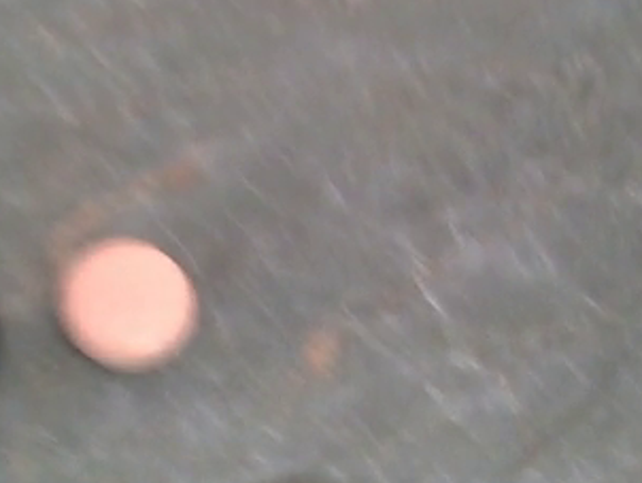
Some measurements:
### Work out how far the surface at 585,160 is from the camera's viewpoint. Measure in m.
0.450

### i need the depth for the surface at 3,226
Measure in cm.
32.9

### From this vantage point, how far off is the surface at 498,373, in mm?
371

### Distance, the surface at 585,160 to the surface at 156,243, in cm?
23.7

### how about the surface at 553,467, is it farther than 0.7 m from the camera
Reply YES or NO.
NO

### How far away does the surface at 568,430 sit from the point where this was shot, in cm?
36.9

